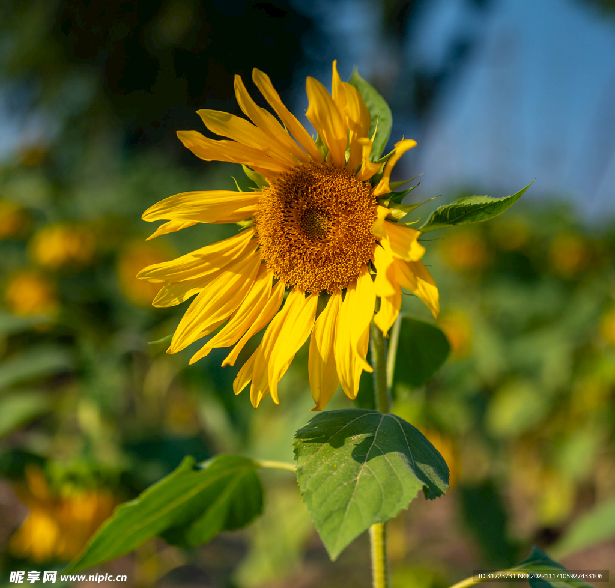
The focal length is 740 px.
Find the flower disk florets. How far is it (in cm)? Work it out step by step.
Location: (316, 227)
Edge pixels: (309, 291), (324, 164)
Apparent size = sqrt((324 - 309)**2 + (291 - 164)**2) = 128 px
Physical size ~ 6.4 cm
Depth = focal length * physical size / apparent size = 740 * 6.4 / 128 = 37.0 cm
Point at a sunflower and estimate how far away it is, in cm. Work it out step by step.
Location: (292, 244)
Edge pixels: (278, 401), (307, 78)
Apparent size = sqrt((307 - 278)**2 + (401 - 78)**2) = 324 px
Physical size ~ 16.1 cm
Depth = focal length * physical size / apparent size = 740 * 16.1 / 324 = 36.8 cm
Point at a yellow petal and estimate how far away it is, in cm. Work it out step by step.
Location: (354, 333)
Edge pixels: (348, 396), (363, 265)
Apparent size = sqrt((363 - 348)**2 + (396 - 265)**2) = 132 px
Physical size ~ 6.2 cm
Depth = focal length * physical size / apparent size = 740 * 6.2 / 132 = 34.8 cm
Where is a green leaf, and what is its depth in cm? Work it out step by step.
Location: (181, 509)
Edge pixels: (67, 569), (257, 477)
Apparent size = sqrt((257 - 67)**2 + (569 - 477)**2) = 211 px
Physical size ~ 11.6 cm
Depth = focal length * physical size / apparent size = 740 * 11.6 / 211 = 40.7 cm
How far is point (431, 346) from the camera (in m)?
0.422
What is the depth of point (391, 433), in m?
0.335
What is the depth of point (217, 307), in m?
0.384
